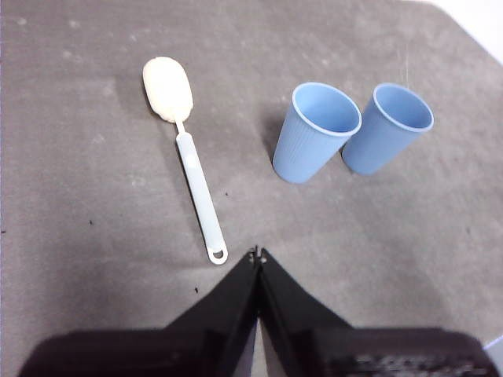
What's the approach distance from the fingertips to the cup brush at <192, 169>?
(a) 47.6 cm
(b) 26.0 cm
b
In this wrist-cam shot, is the cup brush at <192, 169> on the left or the right side of the fingers?
(a) left
(b) right
a
